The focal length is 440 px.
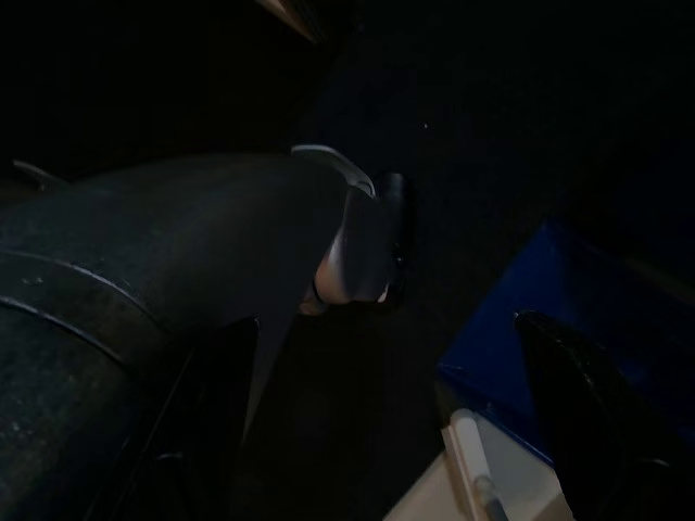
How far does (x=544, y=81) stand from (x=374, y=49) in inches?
8.42

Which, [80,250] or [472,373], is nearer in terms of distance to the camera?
[80,250]

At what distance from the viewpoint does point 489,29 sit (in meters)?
0.535

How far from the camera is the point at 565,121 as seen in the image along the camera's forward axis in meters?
0.538

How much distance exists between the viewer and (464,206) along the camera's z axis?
1.892ft

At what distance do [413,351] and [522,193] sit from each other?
25.2 cm

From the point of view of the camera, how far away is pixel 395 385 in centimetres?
61.2

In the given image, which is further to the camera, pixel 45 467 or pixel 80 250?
pixel 80 250

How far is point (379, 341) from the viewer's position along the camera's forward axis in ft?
2.024

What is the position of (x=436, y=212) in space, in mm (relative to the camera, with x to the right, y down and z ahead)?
(117, -59, 584)

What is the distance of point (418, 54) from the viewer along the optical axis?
552 mm

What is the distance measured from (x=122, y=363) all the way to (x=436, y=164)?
0.534 meters

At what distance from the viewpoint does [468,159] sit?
567 millimetres

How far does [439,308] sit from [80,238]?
21.10 inches

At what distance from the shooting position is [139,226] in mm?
104

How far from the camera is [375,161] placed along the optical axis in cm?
58.6

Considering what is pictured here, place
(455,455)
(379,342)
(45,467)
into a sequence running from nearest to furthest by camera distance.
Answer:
1. (45,467)
2. (455,455)
3. (379,342)

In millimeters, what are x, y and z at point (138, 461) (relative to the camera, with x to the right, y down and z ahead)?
(-29, 29, 61)

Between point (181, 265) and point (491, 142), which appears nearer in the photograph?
point (181, 265)

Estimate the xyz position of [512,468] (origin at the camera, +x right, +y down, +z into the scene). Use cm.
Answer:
(19.9, 25.7, 53.2)

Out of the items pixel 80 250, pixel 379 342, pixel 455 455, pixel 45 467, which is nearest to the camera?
pixel 45 467

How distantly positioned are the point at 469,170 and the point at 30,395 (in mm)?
556
